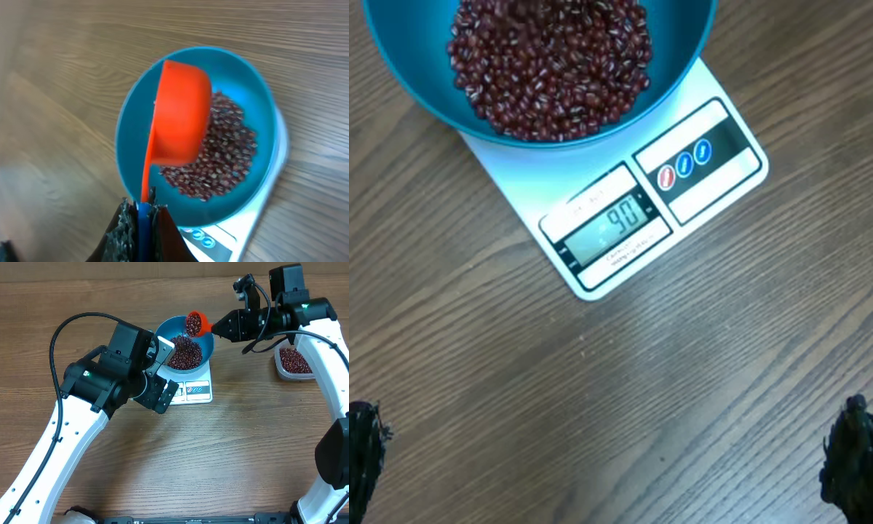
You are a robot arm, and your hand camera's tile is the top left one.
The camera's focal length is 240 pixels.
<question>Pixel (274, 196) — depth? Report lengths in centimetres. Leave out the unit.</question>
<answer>26.4</answer>
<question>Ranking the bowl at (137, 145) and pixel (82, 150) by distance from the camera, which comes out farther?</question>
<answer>pixel (82, 150)</answer>
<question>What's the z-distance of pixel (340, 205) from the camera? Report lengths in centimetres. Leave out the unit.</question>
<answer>23.5</answer>
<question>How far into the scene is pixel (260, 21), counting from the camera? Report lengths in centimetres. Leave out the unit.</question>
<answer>31.0</answer>
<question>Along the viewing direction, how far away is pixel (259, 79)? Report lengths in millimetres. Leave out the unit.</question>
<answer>188</answer>
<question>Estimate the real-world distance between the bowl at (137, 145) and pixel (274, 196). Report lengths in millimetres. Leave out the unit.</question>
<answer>162</answer>
